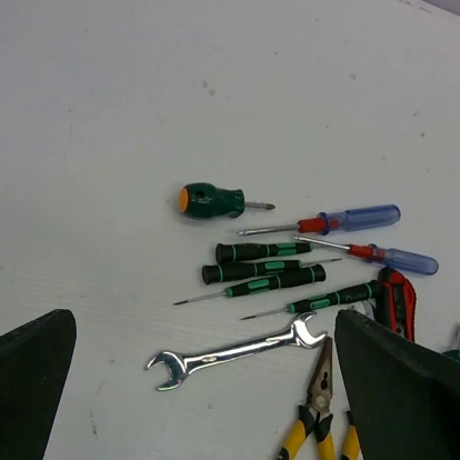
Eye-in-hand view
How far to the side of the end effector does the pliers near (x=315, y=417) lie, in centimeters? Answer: Approximately 8.9 centimeters to the right.
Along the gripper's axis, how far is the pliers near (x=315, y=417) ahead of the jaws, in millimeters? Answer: 59 millimeters.
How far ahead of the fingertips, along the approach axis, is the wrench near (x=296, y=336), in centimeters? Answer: Still 12.5 centimeters.
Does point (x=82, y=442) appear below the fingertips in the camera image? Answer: Yes.
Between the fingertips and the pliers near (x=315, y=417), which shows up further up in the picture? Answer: In the picture, the fingertips appear further up.
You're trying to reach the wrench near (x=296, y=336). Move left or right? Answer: Right, as far as I can tell.
